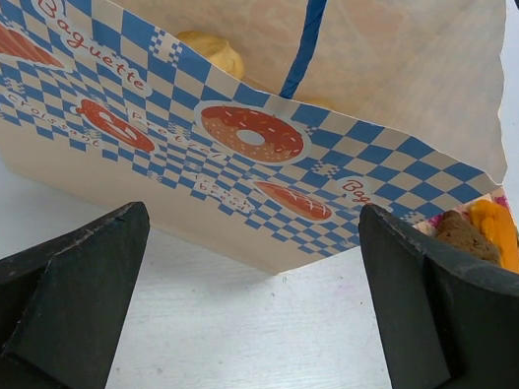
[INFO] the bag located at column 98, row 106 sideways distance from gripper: Left by 0.090m
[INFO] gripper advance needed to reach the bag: 0.084m
